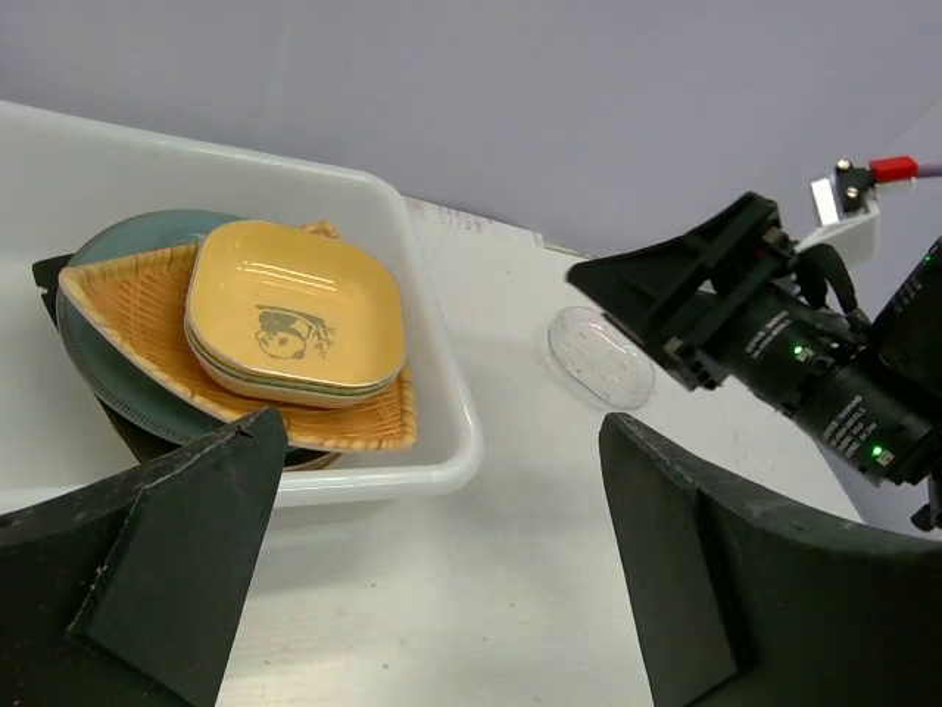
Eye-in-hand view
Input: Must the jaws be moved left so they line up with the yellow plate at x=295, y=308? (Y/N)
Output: Y.
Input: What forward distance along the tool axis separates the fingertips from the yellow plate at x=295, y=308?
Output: Approximately 0.206 m.
